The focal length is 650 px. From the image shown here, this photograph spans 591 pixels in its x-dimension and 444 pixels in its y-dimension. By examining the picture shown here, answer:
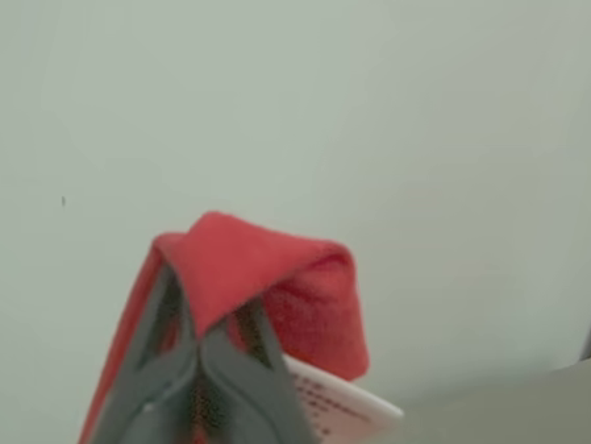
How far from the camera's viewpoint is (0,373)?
22.35 inches

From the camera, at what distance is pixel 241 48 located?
0.691 meters

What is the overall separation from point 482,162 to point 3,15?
804mm

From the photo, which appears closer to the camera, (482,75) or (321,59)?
(321,59)

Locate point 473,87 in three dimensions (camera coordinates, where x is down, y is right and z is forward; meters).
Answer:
(-0.197, 0.257, 1.007)

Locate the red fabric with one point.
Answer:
(270, 269)

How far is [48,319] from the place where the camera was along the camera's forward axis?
59.4 cm

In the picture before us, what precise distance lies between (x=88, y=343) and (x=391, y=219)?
0.498 metres

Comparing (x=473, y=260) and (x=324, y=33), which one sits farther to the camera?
(x=473, y=260)

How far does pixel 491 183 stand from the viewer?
113.6cm

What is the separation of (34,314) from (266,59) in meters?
0.369

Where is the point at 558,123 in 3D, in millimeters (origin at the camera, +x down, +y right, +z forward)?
(-177, 471, 1256)

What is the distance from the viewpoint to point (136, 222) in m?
0.645

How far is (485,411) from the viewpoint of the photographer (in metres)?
0.985

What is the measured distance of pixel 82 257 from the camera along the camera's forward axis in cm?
60.7

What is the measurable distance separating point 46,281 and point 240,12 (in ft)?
1.113

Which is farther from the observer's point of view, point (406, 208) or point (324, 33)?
point (406, 208)

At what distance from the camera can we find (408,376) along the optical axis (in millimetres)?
1105
